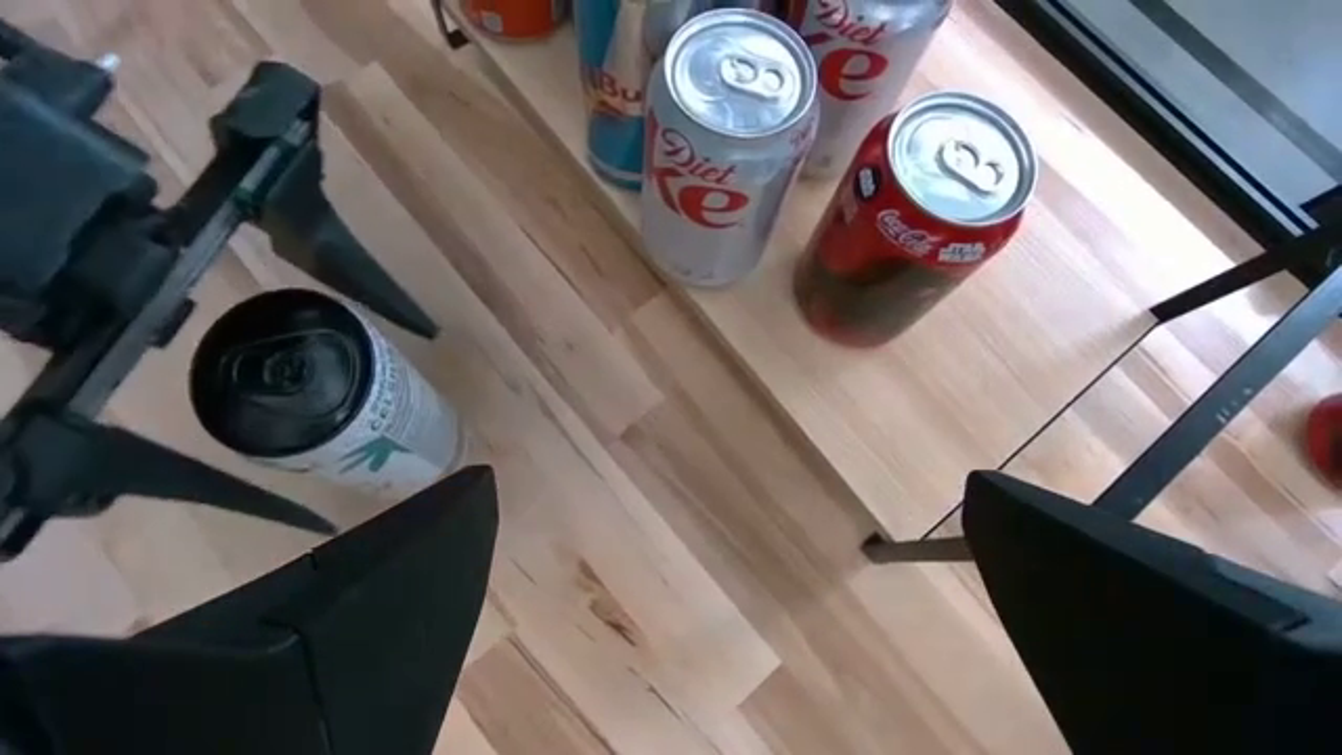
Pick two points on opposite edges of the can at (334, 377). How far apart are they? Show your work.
True span ≈ 5.6 cm
Opposite edges: (306, 472), (355, 311)
Span in pixels = √((355 − 306)² + (472 − 311)²) = 168 px
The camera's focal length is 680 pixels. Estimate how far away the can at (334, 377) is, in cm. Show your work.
Depth = focal length × true span / span in pixels = 680 × 5.6 / 168 = 22.7 cm
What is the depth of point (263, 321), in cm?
22.1
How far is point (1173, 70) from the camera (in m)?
1.558
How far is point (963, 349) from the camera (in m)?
0.350
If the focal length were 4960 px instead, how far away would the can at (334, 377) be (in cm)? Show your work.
Depth = focal length × true span / span in pixels = 4960 × 5.6 / 168 = 165.3 cm
